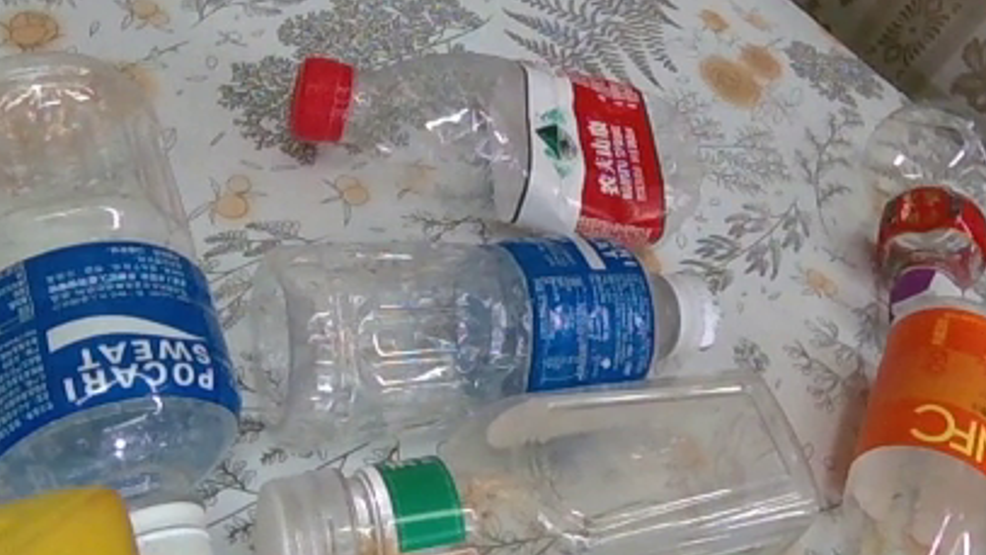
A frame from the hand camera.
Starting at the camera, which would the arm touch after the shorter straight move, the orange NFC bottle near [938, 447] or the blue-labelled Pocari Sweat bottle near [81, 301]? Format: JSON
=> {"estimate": "the blue-labelled Pocari Sweat bottle"}
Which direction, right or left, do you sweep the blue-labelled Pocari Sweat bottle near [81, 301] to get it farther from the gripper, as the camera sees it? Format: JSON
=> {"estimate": "left"}
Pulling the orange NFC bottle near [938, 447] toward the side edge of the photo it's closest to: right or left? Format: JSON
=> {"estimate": "right"}
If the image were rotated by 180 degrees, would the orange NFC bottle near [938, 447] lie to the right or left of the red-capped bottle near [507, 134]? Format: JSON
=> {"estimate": "left"}
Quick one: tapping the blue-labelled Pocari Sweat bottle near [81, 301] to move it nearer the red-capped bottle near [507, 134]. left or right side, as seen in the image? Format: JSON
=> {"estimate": "left"}
